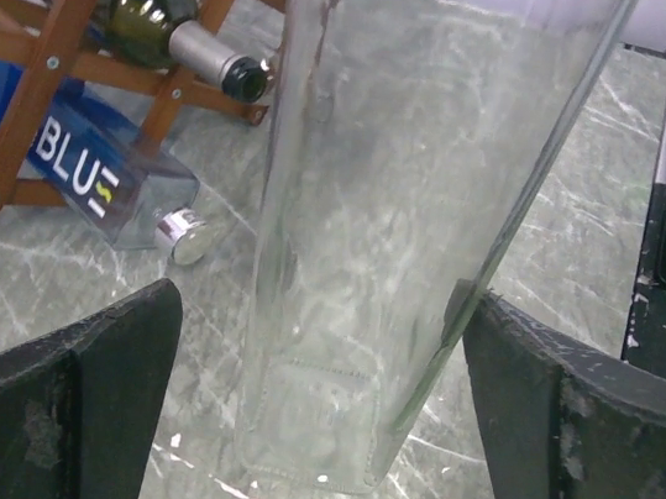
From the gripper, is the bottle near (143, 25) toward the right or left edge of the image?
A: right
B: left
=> B
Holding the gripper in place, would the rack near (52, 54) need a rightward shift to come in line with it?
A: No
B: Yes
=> B
